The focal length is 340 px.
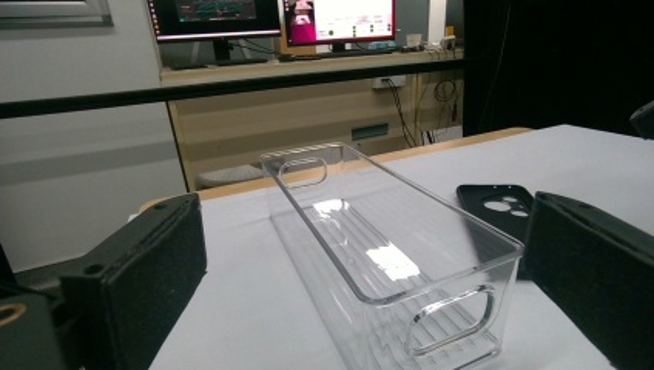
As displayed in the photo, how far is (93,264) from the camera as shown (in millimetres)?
58

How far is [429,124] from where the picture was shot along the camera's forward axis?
1.88 metres

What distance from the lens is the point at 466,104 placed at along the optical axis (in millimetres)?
1587

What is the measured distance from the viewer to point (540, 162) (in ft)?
1.65

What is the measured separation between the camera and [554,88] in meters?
1.43

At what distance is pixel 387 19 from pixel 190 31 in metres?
1.05

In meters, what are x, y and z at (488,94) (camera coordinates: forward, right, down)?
(1.489, 0.716, -0.404)

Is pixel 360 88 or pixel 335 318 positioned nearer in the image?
pixel 335 318

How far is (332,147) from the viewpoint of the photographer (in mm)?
379

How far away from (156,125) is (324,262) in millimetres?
1324

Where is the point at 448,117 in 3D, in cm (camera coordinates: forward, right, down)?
(192.0, 69.1, -38.6)

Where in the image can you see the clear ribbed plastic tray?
(386, 267)

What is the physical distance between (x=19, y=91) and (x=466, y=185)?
141.0cm

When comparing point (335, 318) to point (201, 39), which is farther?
point (201, 39)

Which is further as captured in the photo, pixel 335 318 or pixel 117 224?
pixel 117 224

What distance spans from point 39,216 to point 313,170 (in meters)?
1.37

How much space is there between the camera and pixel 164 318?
0.07 m

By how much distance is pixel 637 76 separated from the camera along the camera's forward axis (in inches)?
44.47
